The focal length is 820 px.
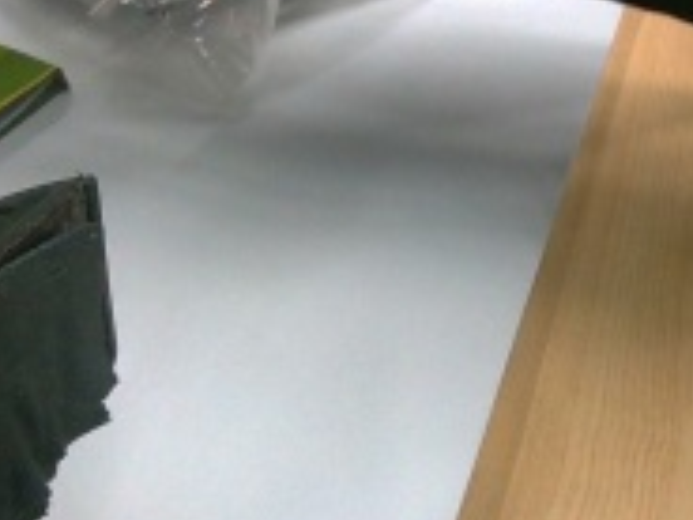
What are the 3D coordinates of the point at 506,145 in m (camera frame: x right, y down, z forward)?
(0.059, -0.042, 0.294)

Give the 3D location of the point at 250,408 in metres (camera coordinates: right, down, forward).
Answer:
(-0.022, 0.035, 0.201)

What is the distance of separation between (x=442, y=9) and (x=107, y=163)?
7.19 inches

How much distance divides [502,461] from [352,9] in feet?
0.733

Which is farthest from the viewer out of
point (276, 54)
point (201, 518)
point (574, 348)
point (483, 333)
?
point (276, 54)

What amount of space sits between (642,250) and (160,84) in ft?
0.609

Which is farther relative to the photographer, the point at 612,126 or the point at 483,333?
the point at 612,126

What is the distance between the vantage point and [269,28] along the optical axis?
0.323 metres

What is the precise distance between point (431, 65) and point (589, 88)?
0.068 metres

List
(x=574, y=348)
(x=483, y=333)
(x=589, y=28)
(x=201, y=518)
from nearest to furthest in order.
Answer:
(x=201, y=518)
(x=483, y=333)
(x=574, y=348)
(x=589, y=28)

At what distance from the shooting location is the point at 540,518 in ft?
0.679

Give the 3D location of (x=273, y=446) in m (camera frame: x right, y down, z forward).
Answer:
(-0.016, 0.042, 0.194)

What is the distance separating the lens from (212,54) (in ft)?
1.047

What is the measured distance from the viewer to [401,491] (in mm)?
189

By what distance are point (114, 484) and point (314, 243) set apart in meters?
0.091

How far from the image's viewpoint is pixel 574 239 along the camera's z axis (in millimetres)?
289

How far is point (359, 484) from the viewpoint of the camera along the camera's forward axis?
189 mm

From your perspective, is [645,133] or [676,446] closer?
[676,446]

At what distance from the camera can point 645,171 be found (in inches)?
12.83

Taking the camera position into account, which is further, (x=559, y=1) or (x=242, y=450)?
(x=559, y=1)

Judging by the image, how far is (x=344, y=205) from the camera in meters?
0.260

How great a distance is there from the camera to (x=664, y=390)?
0.241 m

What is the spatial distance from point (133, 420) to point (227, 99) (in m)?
0.140
